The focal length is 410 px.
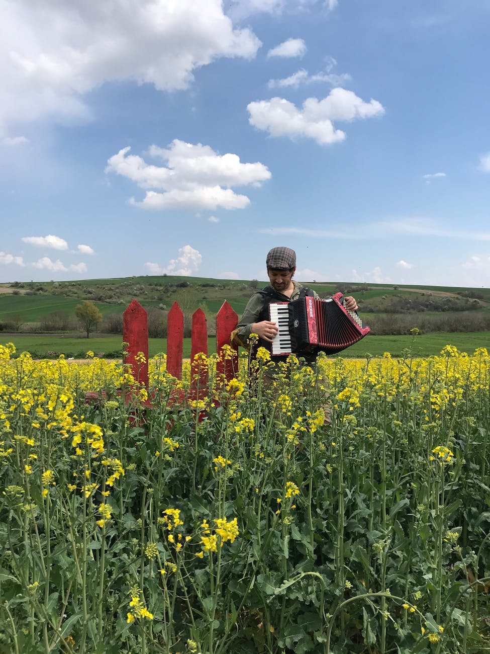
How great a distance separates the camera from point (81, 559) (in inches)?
96.0

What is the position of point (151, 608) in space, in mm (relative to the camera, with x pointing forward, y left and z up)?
(2307, 524, -1575)

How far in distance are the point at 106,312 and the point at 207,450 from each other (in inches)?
2387

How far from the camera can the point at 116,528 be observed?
3.20 meters

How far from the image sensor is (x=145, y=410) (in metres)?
4.71

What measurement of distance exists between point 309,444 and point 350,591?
1055 millimetres

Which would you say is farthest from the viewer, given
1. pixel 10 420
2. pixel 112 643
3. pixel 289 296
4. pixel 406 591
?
pixel 289 296

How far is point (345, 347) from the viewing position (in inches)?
238

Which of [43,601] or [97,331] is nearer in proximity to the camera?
[43,601]

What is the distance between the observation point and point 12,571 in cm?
273

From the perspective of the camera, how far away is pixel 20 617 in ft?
8.19

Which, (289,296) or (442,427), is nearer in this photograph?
(442,427)

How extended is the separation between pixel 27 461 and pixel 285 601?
1739mm

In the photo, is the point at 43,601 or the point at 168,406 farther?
the point at 168,406

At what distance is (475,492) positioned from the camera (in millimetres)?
3891

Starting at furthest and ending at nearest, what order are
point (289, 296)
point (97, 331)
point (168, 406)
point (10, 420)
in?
point (97, 331)
point (289, 296)
point (168, 406)
point (10, 420)

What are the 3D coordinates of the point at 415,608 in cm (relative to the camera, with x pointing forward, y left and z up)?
(169, -70, -115)

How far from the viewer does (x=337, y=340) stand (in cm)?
580

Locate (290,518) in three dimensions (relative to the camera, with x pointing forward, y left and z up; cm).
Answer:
(244, -27, -113)

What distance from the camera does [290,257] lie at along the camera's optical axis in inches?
225

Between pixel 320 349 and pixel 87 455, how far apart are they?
12.7ft

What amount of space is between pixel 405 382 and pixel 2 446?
3483 millimetres

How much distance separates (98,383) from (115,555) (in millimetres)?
2297
